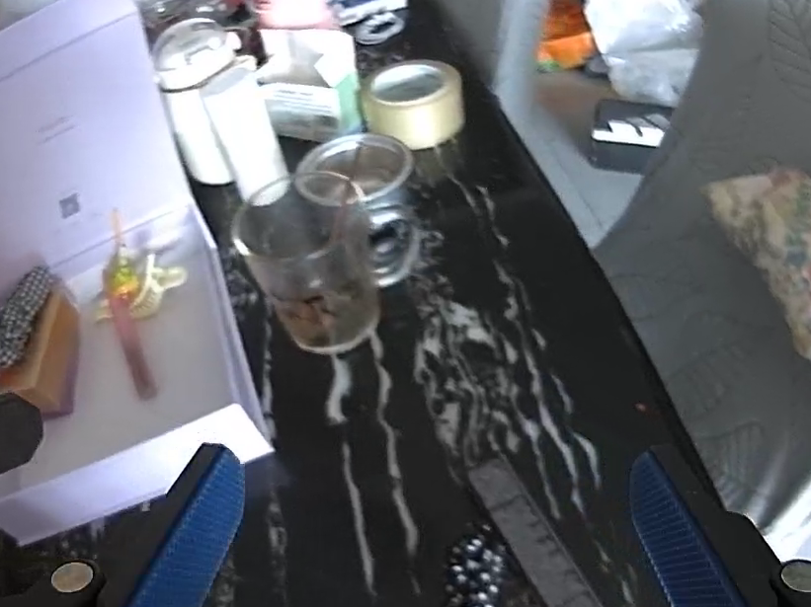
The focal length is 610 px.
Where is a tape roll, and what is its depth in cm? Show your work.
Pixel: (417, 103)
Endpoints: (363, 112), (464, 101)
Apparent size = sqrt((464 - 363)^2 + (112 - 101)^2) = 102 px
True size: about 10.0 cm
Depth = focal length * true size / apparent size = 610 * 10.0 / 102 = 59.8 cm
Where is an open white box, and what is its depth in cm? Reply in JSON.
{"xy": [155, 412], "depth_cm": 42.0}
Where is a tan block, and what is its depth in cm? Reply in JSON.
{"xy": [47, 366], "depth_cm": 40.6}
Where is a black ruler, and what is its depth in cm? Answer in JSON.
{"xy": [535, 550], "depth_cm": 31.2}
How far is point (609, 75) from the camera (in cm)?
184.4
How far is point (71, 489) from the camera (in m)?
0.337
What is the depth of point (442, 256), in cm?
49.7
